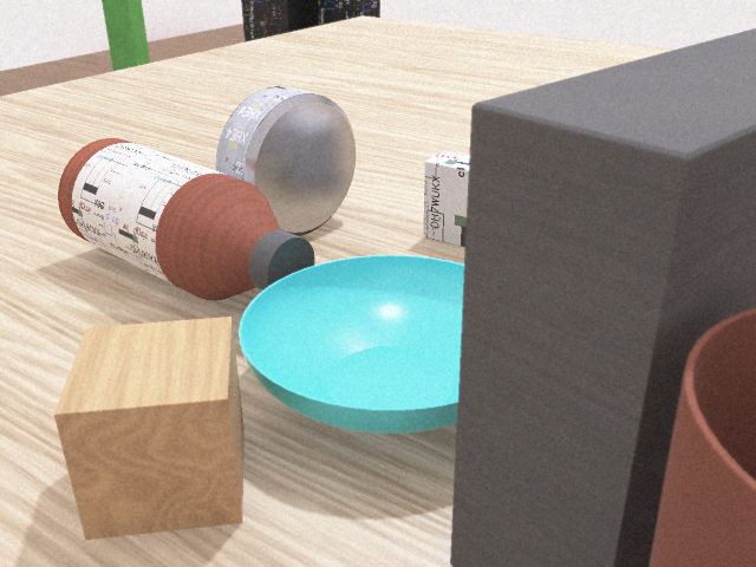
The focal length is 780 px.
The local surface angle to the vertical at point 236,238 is 39 deg.
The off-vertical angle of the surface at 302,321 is 54 deg.
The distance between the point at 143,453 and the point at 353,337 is 0.13m.
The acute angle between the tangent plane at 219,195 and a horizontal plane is 32 deg.
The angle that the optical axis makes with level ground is 28 deg.
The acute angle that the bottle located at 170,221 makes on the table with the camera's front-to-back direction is 48 deg.
